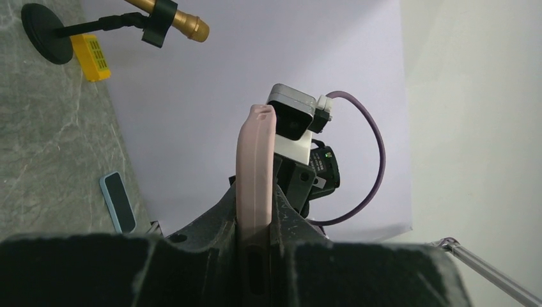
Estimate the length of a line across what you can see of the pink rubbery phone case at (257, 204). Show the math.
Physical size ≈ 1.2 cm
Endpoints: (236, 204), (271, 205)
Size in pixels = √((271 - 236)² + (205 - 204)²) = 35 px
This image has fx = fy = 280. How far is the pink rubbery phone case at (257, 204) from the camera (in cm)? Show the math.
Distance from the camera = focal length × physical size / size in pixels = 280 × 1.2 / 35 = 9.6 cm
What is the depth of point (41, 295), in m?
0.03
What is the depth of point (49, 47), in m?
0.51
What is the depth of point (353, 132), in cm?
89.4
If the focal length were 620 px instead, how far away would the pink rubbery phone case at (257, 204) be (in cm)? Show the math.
Distance from the camera = focal length × physical size / size in pixels = 620 × 1.2 / 35 = 21.3 cm
